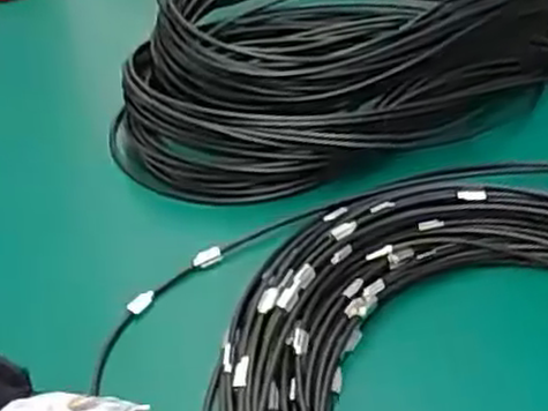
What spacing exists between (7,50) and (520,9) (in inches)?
16.99

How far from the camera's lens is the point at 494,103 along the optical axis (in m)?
0.60

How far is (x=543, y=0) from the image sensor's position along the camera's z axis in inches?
24.99

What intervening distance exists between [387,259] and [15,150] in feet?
1.34

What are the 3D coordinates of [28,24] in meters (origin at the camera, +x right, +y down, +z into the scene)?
(-0.203, -0.151, 0.740)

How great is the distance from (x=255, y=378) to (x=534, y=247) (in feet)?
0.65

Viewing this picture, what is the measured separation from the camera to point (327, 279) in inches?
17.89

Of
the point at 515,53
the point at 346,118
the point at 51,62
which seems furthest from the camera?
the point at 51,62

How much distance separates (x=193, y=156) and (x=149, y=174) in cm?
3.8

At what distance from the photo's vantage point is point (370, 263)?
47.3cm

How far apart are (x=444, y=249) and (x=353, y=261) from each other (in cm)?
6.1

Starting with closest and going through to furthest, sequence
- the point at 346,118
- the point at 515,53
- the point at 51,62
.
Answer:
the point at 346,118 → the point at 515,53 → the point at 51,62

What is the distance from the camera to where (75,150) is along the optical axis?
732 millimetres

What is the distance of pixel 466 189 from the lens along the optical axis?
502 millimetres

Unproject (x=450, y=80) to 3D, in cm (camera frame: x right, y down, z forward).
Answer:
(12.6, -8.9, 57.8)

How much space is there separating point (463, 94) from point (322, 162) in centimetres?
12.4

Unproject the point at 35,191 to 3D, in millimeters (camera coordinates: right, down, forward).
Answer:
(-208, -11, 767)

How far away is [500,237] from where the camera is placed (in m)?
0.49

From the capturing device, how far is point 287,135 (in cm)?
53.8

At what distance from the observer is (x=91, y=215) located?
0.76 metres

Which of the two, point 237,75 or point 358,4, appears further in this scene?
point 358,4

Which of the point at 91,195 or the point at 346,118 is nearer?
the point at 346,118
